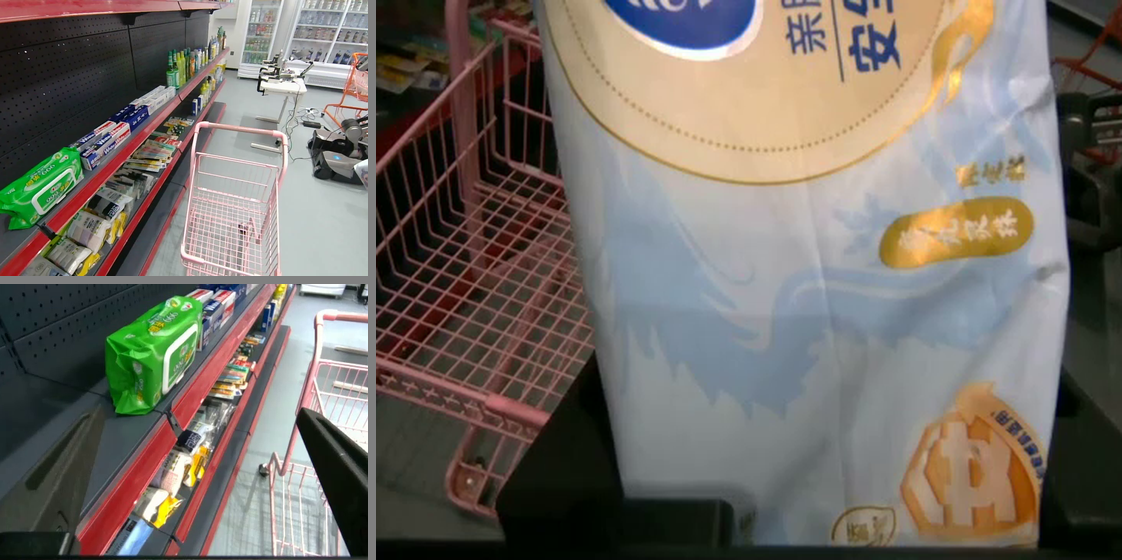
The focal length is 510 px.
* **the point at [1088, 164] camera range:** 208.9 cm
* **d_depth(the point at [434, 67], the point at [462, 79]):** 29.3 cm
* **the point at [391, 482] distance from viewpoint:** 106.0 cm
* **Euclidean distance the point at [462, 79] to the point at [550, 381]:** 73.8 cm
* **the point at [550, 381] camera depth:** 121.3 cm
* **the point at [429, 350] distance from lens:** 117.1 cm
